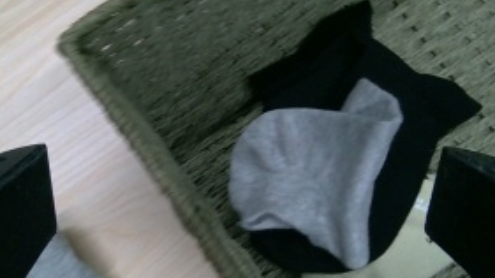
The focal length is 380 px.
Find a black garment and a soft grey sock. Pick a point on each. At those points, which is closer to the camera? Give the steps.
Black garment: at (340, 57), depth ~ 23.4 cm
Soft grey sock: at (309, 152), depth ~ 19.8 cm
Compare the depths: 19.8 < 23.4
Closer to the camera: soft grey sock
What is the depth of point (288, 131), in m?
0.203
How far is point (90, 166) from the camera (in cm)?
26.0
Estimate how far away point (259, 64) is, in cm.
25.6
